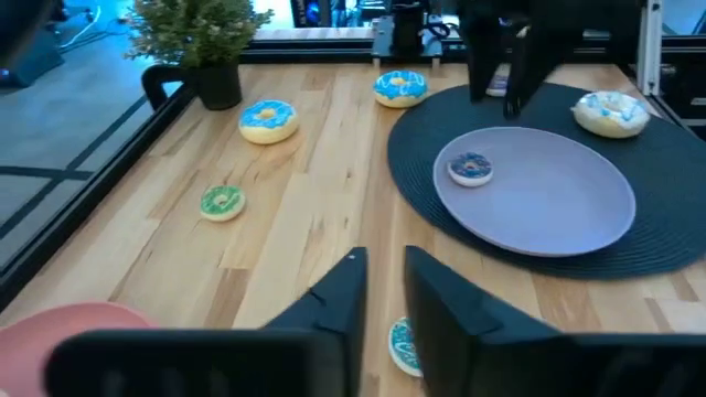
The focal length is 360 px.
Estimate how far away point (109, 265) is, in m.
0.366
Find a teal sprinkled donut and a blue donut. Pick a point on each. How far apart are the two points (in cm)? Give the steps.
Teal sprinkled donut: at (224, 197), depth: about 40.5 cm
Blue donut: at (250, 120), depth: about 49.8 cm
Offset across the image: about 10.9 cm
Depth offset = 49.8 - 40.5 = 9.3 cm
Straight-line distance = sqrt(offset across the image^2 + depth offset^2) = sqrt(10.9^2 + 9.3^2) = 14.3 cm
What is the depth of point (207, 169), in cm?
47.2
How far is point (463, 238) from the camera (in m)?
0.359
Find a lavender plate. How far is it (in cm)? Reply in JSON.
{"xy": [553, 207], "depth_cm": 37.6}
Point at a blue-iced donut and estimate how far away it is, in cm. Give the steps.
Location: (469, 165)
Opposite edges: (448, 169), (492, 169)
Apparent size = 492 - 448 = 44 px
Actual size: about 5.0 cm
Distance = focal length * actual size / apparent size = 360 * 5.0 / 44 = 40.9 cm
